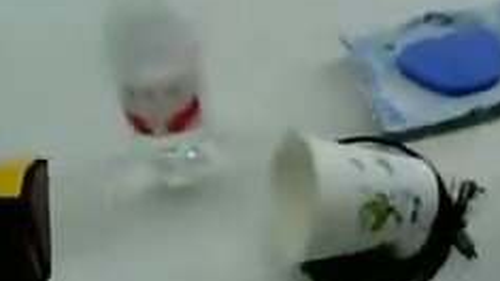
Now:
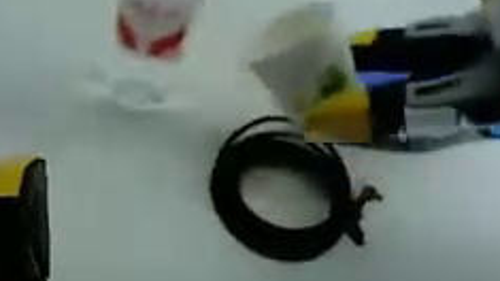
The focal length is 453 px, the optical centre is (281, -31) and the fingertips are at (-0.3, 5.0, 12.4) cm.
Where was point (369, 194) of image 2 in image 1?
[468, 191]
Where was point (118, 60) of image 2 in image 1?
[144, 144]
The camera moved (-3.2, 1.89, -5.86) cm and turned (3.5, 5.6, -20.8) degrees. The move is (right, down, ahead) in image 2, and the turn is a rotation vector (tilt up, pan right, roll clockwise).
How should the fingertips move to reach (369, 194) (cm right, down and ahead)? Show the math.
In image 1: (468, 191)
Lens distortion: too large to triangulate
Depth ≈ 31.1 cm
Right of the camera ≈ 6.7 cm
Down from the camera ≈ 17.2 cm
Offset = (right, down, depth) - fingertips = (6.7, 17.2, 31.1) - (-0.3, 5.0, 12.4) = (7.0, 12.2, 18.7) cm
Would the fingertips close on that exact spot? no
